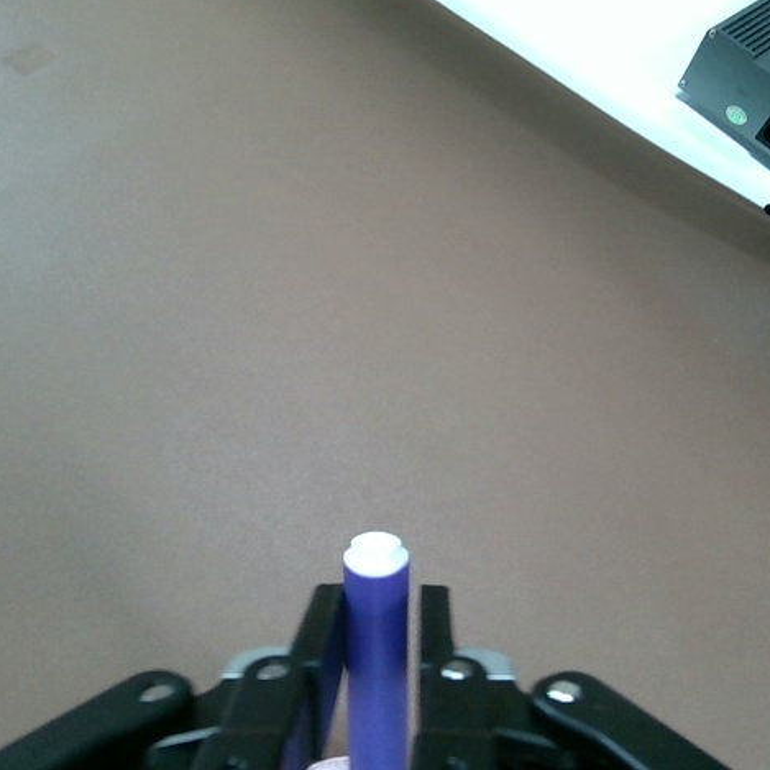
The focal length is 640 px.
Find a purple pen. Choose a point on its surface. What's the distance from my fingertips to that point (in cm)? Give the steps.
Where the fingertips would meet: at (380, 623), depth ≈ 16.4 cm
Purple pen: at (376, 555), depth ≈ 14.5 cm
Ahead = object depth - fingertip depth = 14.5 - 16.4 = -1.9 cm
Right of the fingertips ≈ 0.0 cm
Down from the fingertips ≈ -2.3 cm
Distance = sqrt(ahead^2 + right^2 + down^2) = sqrt((-1.9)^2 + 0.0^2 + (-2.3)^2) = 3.0 cm
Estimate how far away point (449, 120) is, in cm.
45.1
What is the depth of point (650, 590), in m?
0.315
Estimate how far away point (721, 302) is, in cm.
40.3
